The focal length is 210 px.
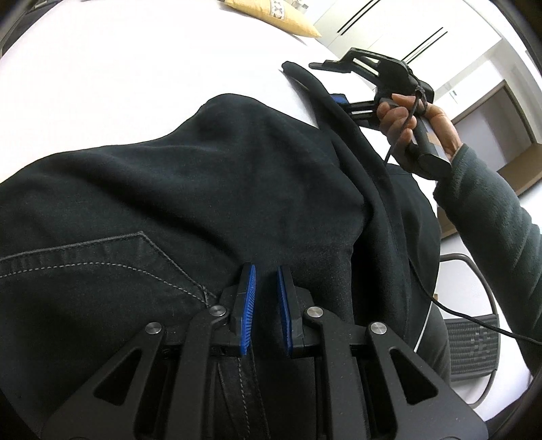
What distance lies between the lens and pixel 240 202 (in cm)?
13.1

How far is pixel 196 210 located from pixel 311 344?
0.284 ft

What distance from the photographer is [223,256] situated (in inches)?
4.56

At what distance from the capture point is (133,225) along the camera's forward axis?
0.094 metres

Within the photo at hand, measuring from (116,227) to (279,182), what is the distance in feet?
0.366

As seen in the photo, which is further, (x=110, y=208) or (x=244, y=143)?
(x=244, y=143)

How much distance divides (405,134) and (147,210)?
0.872ft

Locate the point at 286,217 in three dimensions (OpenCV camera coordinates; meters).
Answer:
(0.012, -0.004, 0.145)

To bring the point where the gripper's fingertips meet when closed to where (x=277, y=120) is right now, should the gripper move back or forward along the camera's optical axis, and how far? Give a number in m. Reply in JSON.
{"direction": "forward", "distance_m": 0.038}

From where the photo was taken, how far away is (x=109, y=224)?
8.7 centimetres

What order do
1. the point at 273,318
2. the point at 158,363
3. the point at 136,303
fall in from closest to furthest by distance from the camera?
the point at 158,363
the point at 136,303
the point at 273,318

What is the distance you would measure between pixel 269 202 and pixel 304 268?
50 mm

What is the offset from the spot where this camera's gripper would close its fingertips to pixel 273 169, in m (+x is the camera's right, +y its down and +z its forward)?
(0.004, -0.075, 0.022)

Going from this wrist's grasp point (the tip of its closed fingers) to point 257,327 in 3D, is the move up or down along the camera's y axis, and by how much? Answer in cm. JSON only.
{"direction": "down", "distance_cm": 2.5}

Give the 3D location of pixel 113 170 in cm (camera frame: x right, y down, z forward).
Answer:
(-8.3, -2.9, 9.0)

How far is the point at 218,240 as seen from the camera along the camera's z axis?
115 millimetres

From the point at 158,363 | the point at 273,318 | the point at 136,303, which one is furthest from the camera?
the point at 273,318

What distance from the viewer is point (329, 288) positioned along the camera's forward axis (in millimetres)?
132

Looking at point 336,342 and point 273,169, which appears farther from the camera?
point 273,169

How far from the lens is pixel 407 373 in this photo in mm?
47

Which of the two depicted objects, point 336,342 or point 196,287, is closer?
point 336,342

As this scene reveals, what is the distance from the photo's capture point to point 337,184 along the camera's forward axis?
0.163 metres

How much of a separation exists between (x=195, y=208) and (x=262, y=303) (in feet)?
0.216

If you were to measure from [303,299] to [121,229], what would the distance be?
9.7 cm

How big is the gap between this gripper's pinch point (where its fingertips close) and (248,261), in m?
0.019

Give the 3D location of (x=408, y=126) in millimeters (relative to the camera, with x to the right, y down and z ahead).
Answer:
(165, -114, 190)

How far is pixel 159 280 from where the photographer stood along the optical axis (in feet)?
0.308
